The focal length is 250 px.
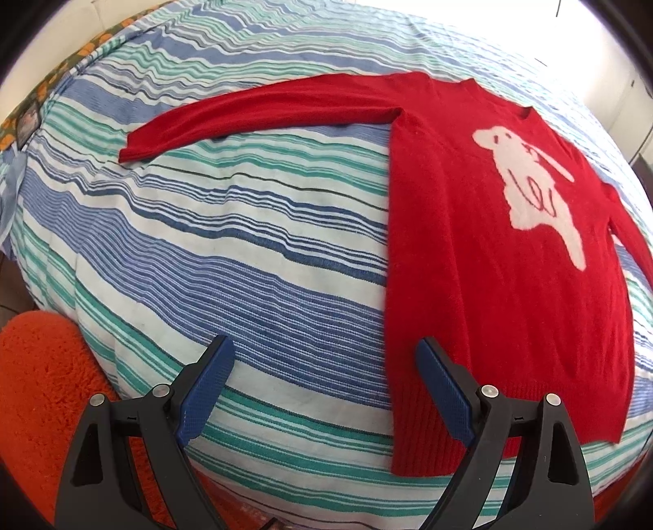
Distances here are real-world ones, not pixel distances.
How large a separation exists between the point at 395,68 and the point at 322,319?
16.34 inches

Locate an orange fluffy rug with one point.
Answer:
(37, 387)

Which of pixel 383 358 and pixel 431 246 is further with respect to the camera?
pixel 431 246

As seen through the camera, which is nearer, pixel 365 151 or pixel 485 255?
pixel 485 255

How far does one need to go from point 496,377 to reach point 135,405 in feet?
0.574

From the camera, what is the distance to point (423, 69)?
1.034ft

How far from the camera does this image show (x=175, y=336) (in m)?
0.117

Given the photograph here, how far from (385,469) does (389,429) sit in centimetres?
2.4

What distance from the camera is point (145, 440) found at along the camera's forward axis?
0.139ft

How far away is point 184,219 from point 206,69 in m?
0.365

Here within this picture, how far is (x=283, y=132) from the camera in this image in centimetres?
21.5

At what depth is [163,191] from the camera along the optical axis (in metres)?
0.182

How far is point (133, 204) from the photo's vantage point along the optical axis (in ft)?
0.566

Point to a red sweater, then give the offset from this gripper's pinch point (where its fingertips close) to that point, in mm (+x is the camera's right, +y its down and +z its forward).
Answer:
(490, 253), offset (117, -46, 19)

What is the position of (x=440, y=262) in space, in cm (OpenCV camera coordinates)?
(6.9, -0.4, 13.8)

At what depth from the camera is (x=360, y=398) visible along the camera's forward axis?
11.4 centimetres

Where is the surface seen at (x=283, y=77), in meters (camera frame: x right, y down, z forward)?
(-0.059, -0.273, 0.276)

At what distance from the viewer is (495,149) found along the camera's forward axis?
0.213 metres
